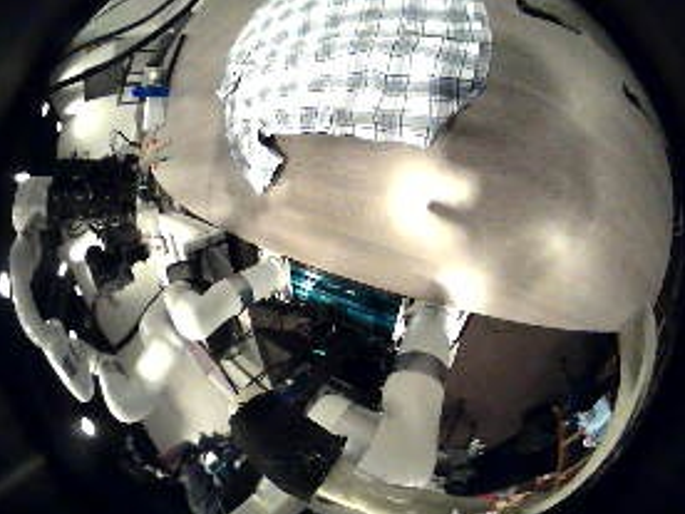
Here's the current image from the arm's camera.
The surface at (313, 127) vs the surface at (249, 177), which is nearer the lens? In the comparison between the surface at (313, 127) and the surface at (249, 177), the closer to the camera is the surface at (313, 127).
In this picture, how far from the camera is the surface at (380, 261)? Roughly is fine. Looking through the camera, the surface at (380, 261) is about 30 centimetres away.
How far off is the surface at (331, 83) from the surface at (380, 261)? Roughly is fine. Taking depth into account, the surface at (380, 261) and the surface at (331, 83) are 29 centimetres apart.
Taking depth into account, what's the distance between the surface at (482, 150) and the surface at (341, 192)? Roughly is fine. Between the surface at (482, 150) and the surface at (341, 192), the distance is 21 centimetres.
